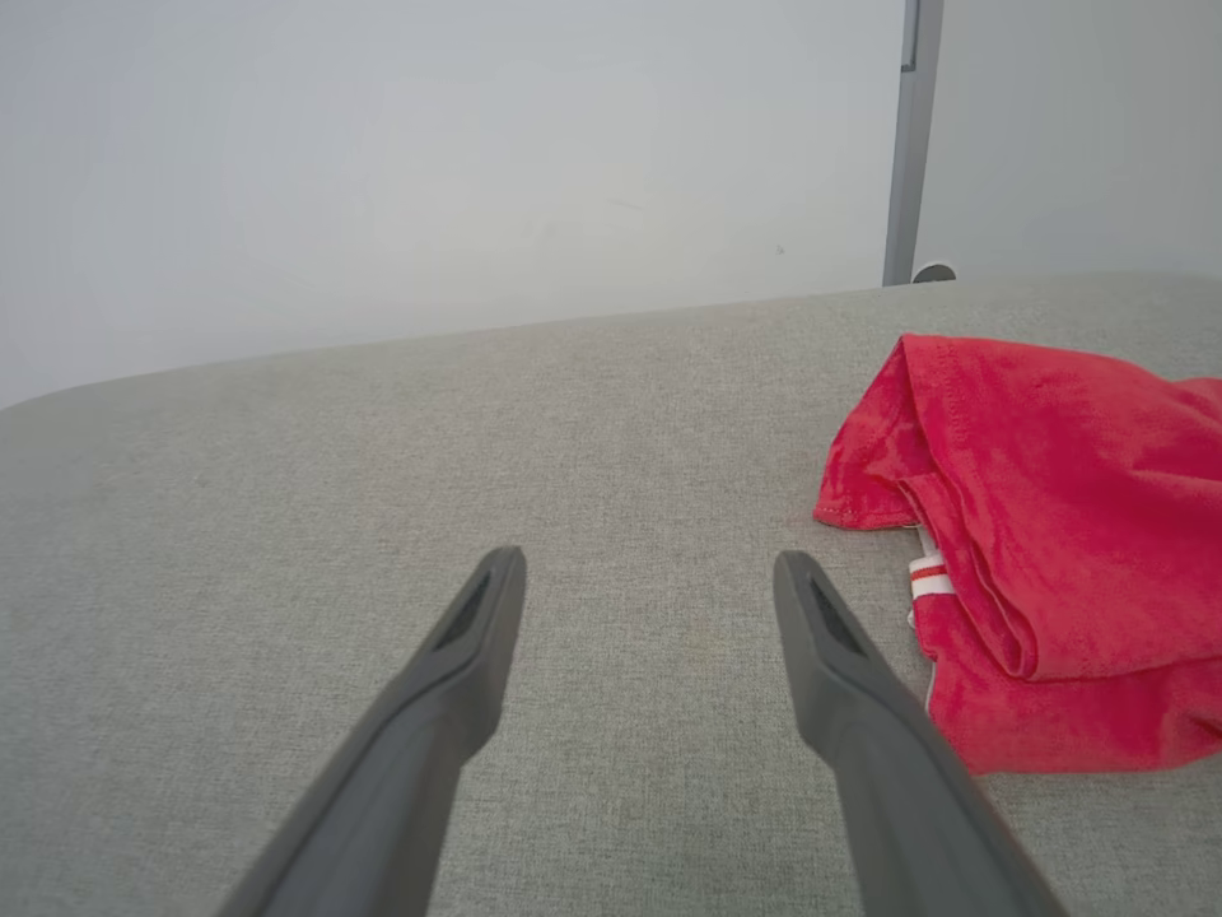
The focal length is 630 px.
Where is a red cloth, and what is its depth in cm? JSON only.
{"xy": [1194, 530], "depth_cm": 19.0}
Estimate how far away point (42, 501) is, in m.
0.404
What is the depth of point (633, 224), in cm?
62.9
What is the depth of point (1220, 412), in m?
0.214
